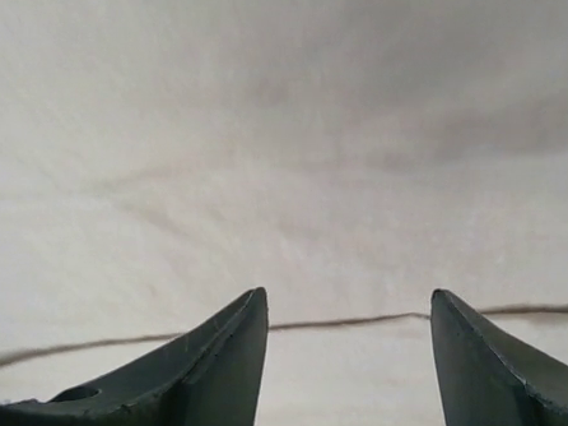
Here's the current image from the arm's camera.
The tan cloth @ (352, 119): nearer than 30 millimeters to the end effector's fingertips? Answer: No.
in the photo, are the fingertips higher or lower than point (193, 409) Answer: Higher.
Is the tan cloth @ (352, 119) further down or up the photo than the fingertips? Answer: Up.
